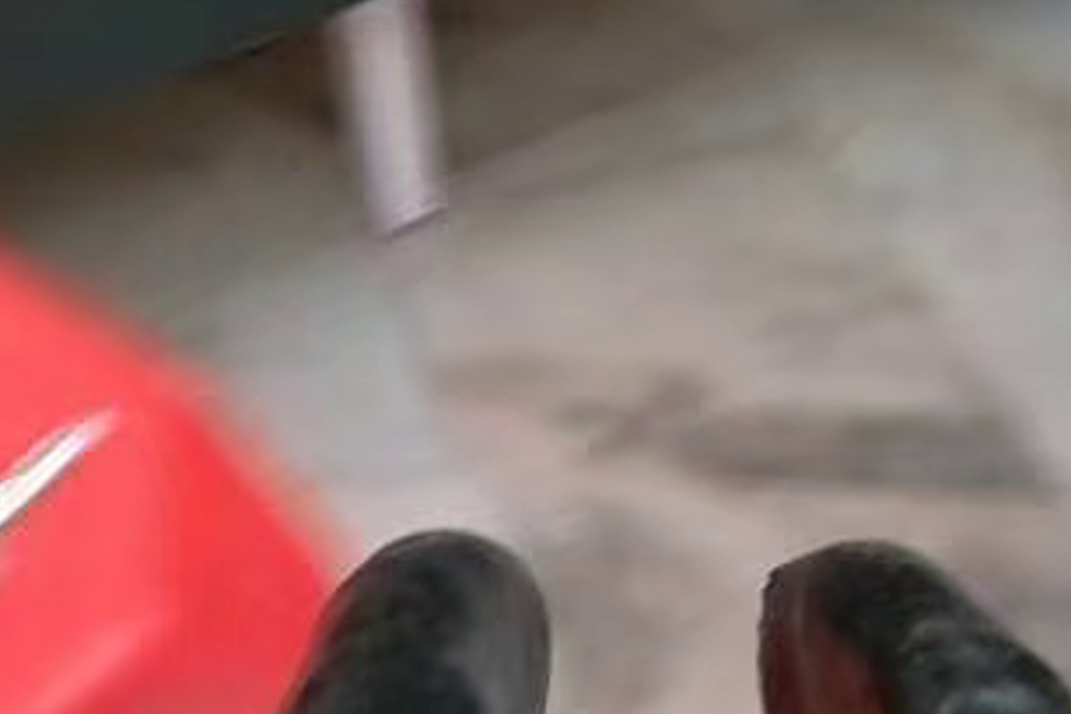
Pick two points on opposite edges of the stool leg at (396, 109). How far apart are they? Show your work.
Real size ≈ 5.3 cm
Endpoints: (349, 116), (435, 105)
Size in the image = √((435 − 349)² + (116 − 105)²) = 87 px
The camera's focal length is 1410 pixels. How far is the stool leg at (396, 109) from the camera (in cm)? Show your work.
Depth = focal length × real size / size in the image = 1410 × 5.3 / 87 = 85.9 cm
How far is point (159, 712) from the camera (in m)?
0.210
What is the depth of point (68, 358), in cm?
22.9
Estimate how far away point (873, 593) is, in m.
0.083
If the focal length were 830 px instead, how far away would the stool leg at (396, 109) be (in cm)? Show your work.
Depth = focal length × real size / size in the image = 830 × 5.3 / 87 = 50.6 cm
